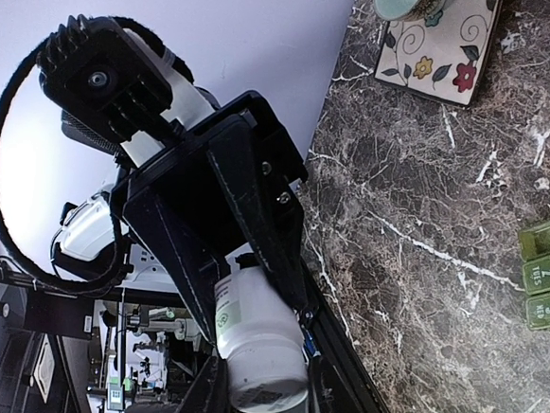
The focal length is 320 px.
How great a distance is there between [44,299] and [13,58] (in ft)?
2.220

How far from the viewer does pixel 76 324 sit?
32.38 inches

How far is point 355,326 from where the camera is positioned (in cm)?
45.9

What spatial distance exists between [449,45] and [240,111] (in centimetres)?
32.8

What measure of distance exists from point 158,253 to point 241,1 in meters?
0.613

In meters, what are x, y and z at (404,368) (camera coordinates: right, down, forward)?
(0.163, 0.201, 0.350)

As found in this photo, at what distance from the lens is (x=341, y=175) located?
1.838ft

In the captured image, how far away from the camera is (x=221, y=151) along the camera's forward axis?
0.444 ft

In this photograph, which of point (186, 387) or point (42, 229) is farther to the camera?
point (186, 387)

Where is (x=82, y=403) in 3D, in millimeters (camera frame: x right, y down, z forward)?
(-3524, 3643, 4501)

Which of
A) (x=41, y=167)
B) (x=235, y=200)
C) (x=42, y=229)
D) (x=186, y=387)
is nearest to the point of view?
(x=235, y=200)

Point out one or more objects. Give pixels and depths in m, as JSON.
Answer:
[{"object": "bottle", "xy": [257, 342], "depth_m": 0.091}]

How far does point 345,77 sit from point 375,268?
363mm

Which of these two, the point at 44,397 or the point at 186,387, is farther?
the point at 44,397

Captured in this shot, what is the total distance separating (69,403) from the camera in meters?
4.108

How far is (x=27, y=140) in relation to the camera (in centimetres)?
55.6

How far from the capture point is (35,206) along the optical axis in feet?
2.050

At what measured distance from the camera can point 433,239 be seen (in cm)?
35.2
